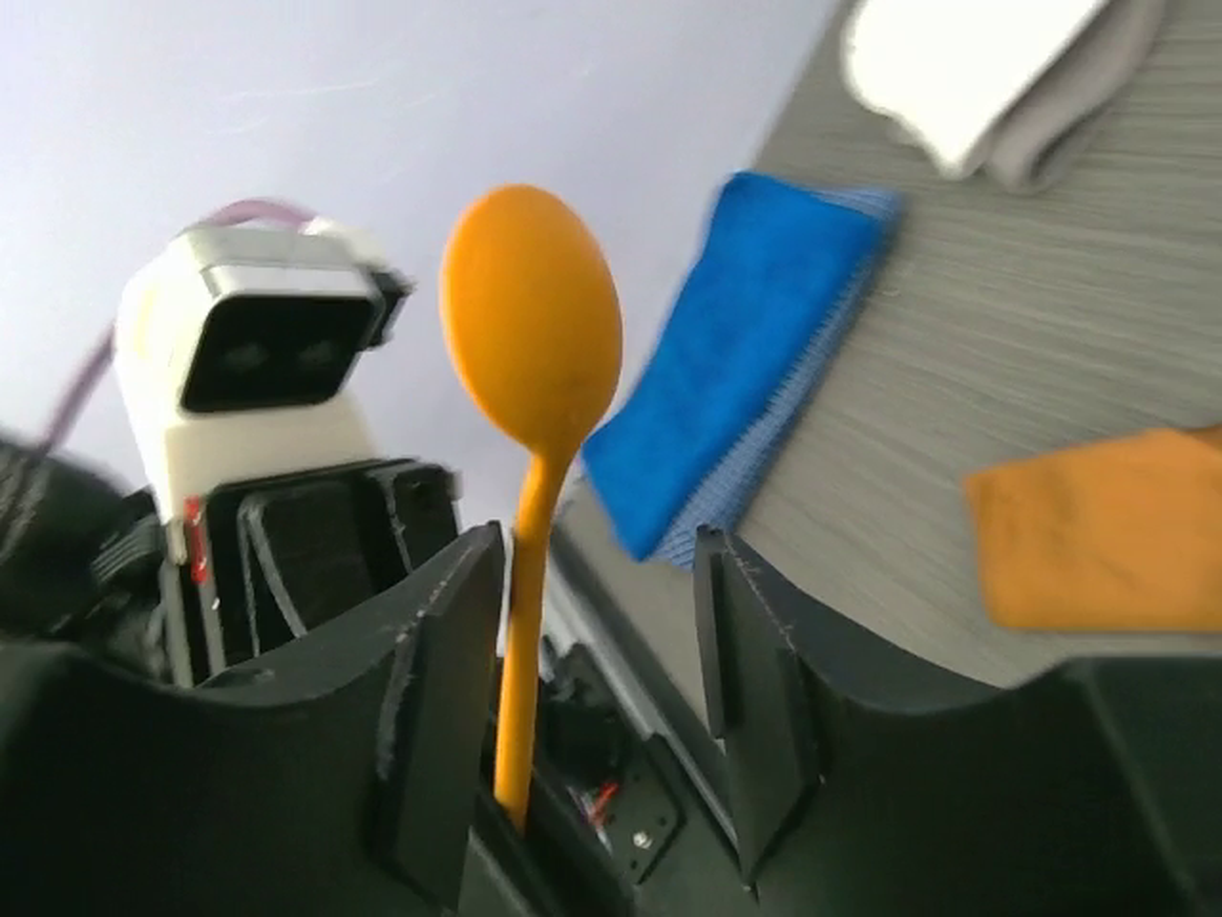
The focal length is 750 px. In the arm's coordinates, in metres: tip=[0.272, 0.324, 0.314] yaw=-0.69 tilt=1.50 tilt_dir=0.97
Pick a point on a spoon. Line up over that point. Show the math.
Spoon: at (531, 325)
Going straight down, the gripper lands at: (599, 547)
Error right in the image ≈ 0.027 m, ignoring height (the point only appears left of the landing spot because of the viewpoint)
Error up in the image ≈ 0.019 m
Image right, in the arm's axes = (cos(yaw), sin(yaw)) = (cos(-0.69), sin(-0.69)) = (0.771, -0.637)
Image up, in the arm's axes = (-sin(yaw), cos(yaw)) = (0.637, 0.771)
Move = error right × image right + error up × image up = 0.027 × (0.771, -0.637) + 0.019 × (0.637, 0.771) = (0.033, -0.003) m
Goal = tip + move = (0.272, 0.324) + (0.033, -0.003) = (0.305, 0.321) m
Distance to move = √(0.033² + (-0.003)²) = 0.033 m
Lined up to begin with (within 0.02 m)? 0.033 ≥ 0.02, so no
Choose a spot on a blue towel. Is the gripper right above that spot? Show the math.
Blue towel: at (770, 297)
Going straight down, the gripper lands at: (599, 547)
Error right in the image ≈ -0.128 m, ignoring height (the point only appears right of the landing spot because of the viewpoint)
Error up in the image ≈ 0.328 m
Image right, in the arm's axes = (cos(yaw), sin(yaw)) = (cos(-0.69), sin(-0.69)) = (0.771, -0.637)
Image up, in the arm's axes = (-sin(yaw), cos(yaw)) = (0.637, 0.771)
Move = error right × image right + error up × image up = -0.128 × (0.771, -0.637) + 0.328 × (0.637, 0.771) = (0.110, 0.334) m
Goal = tip + move = (0.272, 0.324) + (0.110, 0.334) = (0.382, 0.658) m
Distance to move = √(0.110² + 0.334²) = 0.352 m
Lined up (within 0.02 m)? 0.352 ≥ 0.02, so no
